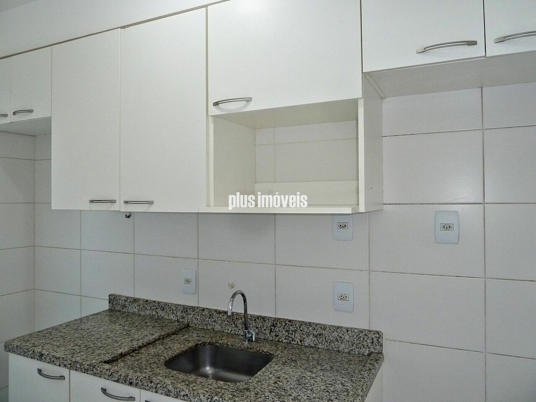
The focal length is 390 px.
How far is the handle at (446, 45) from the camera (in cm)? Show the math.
Edge pixels: (416, 50), (476, 41)
Real span: about 17.3 cm
Apparent span = sqrt((476 - 416)^2 + (50 - 41)^2) = 61 px
Distance from the camera = focal length * real span / apparent span = 390 * 17.3 / 61 = 110.6 cm
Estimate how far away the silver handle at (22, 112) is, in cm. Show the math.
Edge pixels: (12, 113), (33, 110)
Real span: about 10.0 cm
Apparent span = sqrt((33 - 12)^2 + (113 - 110)^2) = 21 px
Distance from the camera = focal length * real span / apparent span = 390 * 10.0 / 21 = 185.7 cm
